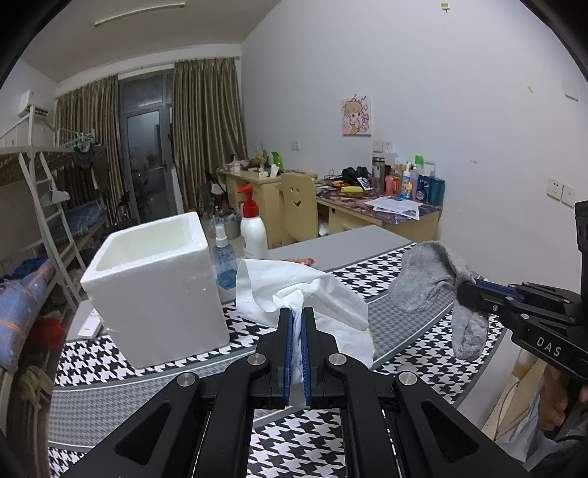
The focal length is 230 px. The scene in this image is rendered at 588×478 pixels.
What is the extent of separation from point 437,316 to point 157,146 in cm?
408.6

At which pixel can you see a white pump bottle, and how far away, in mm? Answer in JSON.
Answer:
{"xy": [253, 229], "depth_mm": 376}

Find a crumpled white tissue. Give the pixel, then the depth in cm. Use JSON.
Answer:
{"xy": [312, 290], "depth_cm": 12.9}

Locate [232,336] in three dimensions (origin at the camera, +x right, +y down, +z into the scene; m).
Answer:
(-0.097, 0.151, 0.322)

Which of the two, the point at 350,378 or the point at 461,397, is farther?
the point at 461,397

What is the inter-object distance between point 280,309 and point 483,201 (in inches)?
49.28

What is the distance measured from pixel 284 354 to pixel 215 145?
392.3 cm

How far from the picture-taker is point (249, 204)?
14.82 inches

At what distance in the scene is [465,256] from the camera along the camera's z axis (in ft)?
3.32

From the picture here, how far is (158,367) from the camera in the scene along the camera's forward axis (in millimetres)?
252

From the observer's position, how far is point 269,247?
2.08 m

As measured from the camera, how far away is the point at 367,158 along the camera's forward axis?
1.52 m

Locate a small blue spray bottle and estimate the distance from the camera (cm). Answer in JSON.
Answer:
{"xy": [224, 259], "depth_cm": 42.6}

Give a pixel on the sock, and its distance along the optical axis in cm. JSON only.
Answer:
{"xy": [434, 283], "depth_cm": 16.8}

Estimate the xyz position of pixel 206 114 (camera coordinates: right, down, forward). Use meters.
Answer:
(-1.415, -2.070, 3.139)

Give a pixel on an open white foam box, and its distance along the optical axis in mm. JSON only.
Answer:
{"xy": [153, 283], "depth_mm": 221}

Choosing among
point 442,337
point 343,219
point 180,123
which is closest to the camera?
point 442,337

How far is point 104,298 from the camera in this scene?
7.56 inches

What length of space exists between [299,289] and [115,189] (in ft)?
12.87

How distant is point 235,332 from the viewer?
331mm

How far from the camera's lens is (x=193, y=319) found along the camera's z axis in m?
0.26

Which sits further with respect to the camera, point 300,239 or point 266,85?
point 266,85
